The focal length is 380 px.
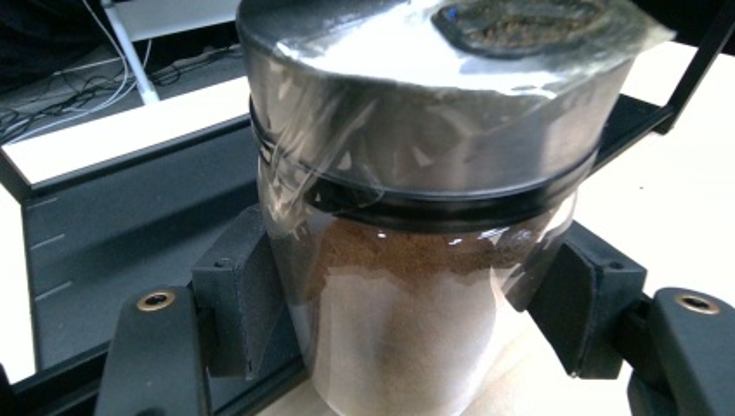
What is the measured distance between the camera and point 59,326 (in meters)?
0.16

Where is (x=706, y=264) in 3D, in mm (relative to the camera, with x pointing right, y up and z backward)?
(188, -31, -207)

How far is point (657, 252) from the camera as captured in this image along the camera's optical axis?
8.33 inches

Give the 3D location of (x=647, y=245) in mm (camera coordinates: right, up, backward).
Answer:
(161, -21, -215)

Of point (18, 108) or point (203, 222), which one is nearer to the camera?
point (203, 222)

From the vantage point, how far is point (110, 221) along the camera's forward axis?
21.2 centimetres

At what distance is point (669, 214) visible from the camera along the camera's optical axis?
231 mm

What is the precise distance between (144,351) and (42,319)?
0.16m

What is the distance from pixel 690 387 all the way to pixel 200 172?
0.25 meters

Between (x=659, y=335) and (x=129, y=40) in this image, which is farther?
(x=129, y=40)

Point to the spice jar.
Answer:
(416, 286)

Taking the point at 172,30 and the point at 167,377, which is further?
the point at 172,30

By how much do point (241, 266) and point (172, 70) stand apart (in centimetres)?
193.1

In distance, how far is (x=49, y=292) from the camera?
177 millimetres

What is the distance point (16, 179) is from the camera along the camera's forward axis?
0.708ft

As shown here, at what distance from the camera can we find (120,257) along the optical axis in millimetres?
192

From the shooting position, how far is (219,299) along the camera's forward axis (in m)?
0.07
